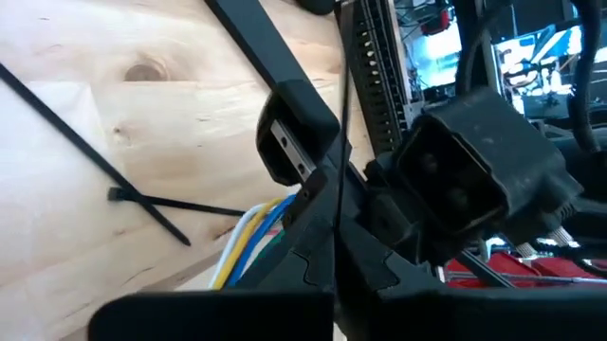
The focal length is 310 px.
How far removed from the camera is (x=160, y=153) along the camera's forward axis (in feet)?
0.644

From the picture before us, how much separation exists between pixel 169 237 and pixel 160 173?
41mm

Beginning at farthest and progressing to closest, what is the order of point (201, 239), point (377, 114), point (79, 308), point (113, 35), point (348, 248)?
point (377, 114) → point (201, 239) → point (113, 35) → point (79, 308) → point (348, 248)

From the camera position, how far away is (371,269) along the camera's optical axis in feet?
0.216

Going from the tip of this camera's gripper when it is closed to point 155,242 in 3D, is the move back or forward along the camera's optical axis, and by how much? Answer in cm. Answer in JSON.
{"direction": "forward", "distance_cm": 7.9}

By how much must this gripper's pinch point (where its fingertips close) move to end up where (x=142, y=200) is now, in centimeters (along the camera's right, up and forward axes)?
(-10.8, 0.3, 7.5)

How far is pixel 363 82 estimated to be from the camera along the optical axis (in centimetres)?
45.9

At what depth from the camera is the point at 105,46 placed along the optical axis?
0.175 metres

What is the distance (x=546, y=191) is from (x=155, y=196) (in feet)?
0.656

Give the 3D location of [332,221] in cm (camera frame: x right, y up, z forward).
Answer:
(0.8, -1.5, 9.5)

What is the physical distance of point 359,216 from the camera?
0.475ft

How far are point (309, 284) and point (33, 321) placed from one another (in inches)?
6.16

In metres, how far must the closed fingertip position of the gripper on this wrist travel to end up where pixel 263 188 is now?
0.168

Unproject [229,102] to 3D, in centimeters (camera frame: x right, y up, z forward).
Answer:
(-6.1, 5.8, 24.8)

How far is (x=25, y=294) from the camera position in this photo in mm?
138

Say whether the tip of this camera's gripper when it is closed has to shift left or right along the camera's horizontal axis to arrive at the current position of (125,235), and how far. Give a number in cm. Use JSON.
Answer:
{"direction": "left", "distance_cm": 11.3}

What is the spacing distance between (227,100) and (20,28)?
12.5 cm

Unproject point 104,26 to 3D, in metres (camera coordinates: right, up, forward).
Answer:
(-0.116, 0.085, 0.175)

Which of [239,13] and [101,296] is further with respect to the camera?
[239,13]

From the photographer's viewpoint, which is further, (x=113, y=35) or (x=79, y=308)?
(x=113, y=35)

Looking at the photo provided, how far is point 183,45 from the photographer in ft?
0.713

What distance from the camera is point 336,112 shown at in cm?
39.2

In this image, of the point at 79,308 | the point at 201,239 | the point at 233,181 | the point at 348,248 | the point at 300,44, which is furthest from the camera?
the point at 300,44

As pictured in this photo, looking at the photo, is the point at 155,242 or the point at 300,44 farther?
the point at 300,44

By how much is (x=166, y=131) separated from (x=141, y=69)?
0.040 meters

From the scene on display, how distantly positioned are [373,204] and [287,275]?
0.089 metres

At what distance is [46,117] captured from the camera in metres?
0.150
